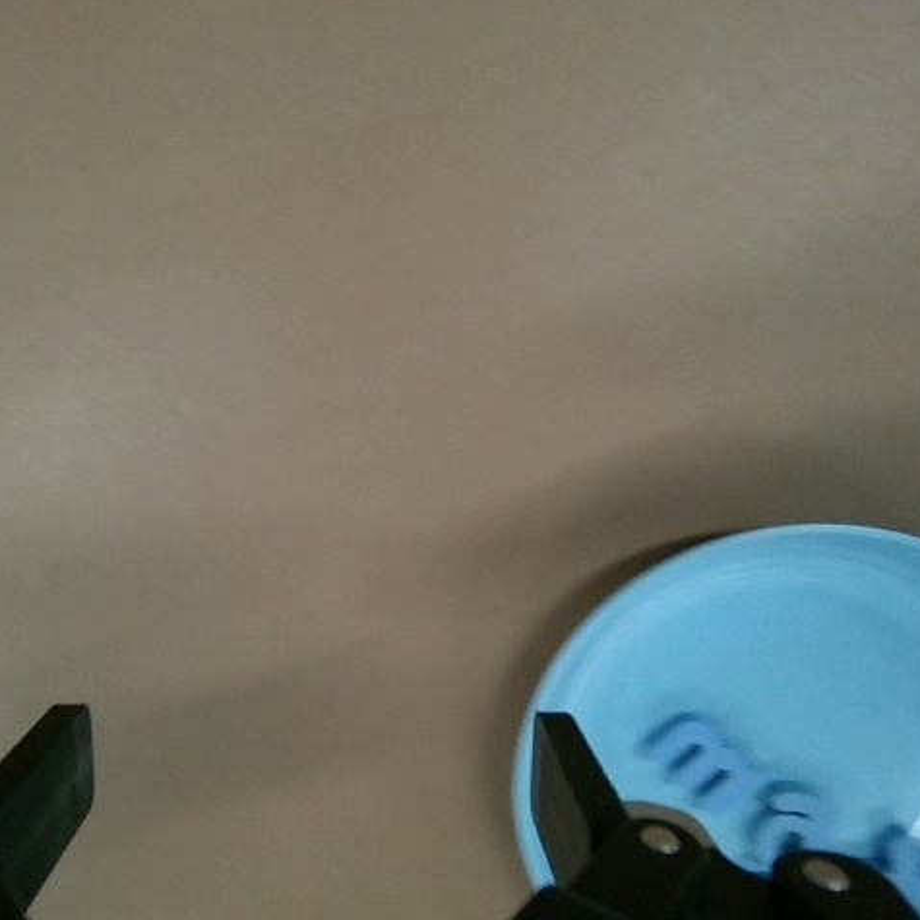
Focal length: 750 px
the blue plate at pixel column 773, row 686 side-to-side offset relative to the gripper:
right by 0.16 metres
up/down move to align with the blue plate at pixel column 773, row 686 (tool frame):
down by 0.03 metres
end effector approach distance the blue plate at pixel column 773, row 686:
0.11 metres
